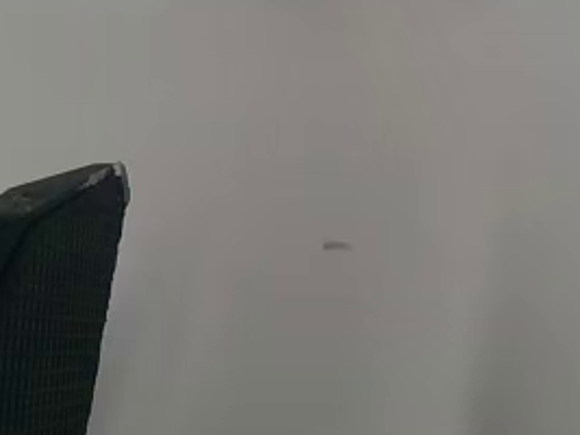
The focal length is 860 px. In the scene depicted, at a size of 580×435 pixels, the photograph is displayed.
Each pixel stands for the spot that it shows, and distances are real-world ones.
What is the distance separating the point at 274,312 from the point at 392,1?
0.125m

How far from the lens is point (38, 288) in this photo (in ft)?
0.257

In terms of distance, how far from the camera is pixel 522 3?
0.270 m

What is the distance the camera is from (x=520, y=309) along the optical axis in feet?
0.628

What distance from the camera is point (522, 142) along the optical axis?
0.743 feet

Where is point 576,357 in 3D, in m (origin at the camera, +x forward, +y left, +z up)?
(0.183, -0.061, -0.030)

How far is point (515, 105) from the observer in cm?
23.7

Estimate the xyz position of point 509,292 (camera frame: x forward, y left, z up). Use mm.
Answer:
(194, -49, -17)

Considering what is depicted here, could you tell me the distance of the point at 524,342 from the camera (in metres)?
0.186

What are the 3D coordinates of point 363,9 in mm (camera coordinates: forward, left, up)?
(263, -23, 65)

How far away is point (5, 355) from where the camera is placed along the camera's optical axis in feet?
0.234

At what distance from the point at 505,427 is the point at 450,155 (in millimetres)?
76

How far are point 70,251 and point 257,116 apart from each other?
0.145 m

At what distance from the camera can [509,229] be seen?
0.207m

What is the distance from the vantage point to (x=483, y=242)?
0.203m

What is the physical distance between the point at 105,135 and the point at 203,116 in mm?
26
